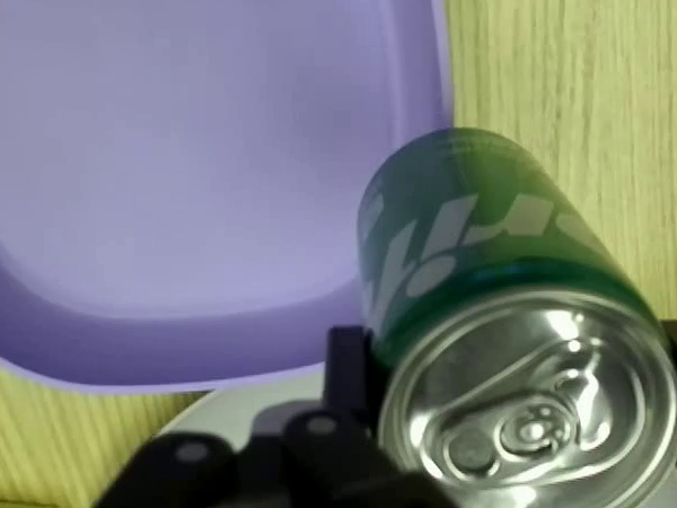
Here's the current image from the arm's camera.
Relative to the camera, the purple plate @ (159,111) sits at a depth of 285 millimetres.
Along the camera's viewing axis, the spot at pixel (289,146) is 290 millimetres out.
Relative to the camera, the spot at pixel (195,371) sits at a depth of 307 millimetres.
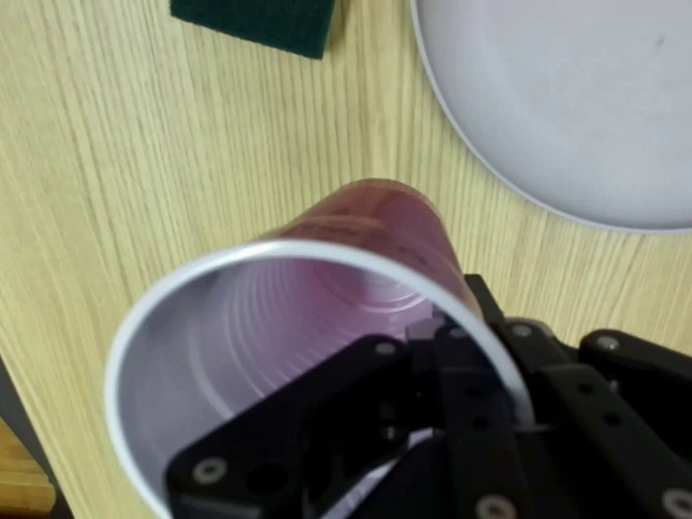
Relative to the camera, the spot at pixel (416,354) sits at a depth of 127 millimetres.
Along the camera's viewing axis, the spot at pixel (133,171) is 297 millimetres out.
Relative to the camera, the spot at pixel (656,138) sits at a depth of 262 millimetres.
